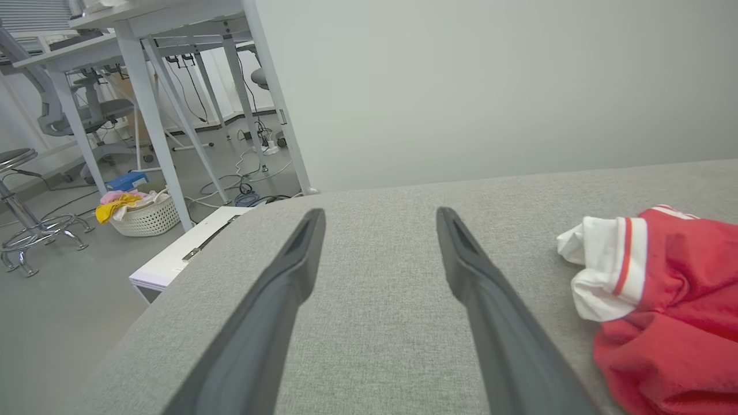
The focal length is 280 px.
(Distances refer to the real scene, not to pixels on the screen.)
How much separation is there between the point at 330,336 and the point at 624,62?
69.3 centimetres

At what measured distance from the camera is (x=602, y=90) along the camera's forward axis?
0.539 meters

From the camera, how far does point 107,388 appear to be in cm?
23.2

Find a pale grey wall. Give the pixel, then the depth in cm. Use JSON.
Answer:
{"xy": [490, 86], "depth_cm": 56.8}

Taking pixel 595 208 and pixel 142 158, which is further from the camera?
pixel 142 158

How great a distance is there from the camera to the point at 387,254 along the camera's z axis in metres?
0.303

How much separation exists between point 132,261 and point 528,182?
1.336 meters

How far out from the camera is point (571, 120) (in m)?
0.577

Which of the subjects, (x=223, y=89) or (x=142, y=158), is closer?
(x=142, y=158)

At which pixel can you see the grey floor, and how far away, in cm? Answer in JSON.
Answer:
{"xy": [58, 323], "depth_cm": 82.6}

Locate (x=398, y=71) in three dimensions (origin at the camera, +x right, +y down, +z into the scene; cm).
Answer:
(6.3, -26.2, 57.9)

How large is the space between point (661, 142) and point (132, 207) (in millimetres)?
1668

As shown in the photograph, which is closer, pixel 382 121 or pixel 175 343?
pixel 175 343

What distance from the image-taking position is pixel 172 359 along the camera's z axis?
0.800 ft

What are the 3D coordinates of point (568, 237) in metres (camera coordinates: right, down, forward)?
(0.177, 0.035, 0.244)

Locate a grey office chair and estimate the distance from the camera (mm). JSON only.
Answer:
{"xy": [87, 109], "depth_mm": 1868}

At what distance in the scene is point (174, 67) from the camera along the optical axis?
7.903 ft

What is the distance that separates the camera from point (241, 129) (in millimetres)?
2701

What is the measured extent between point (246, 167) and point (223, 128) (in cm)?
84.7

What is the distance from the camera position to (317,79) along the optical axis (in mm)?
613
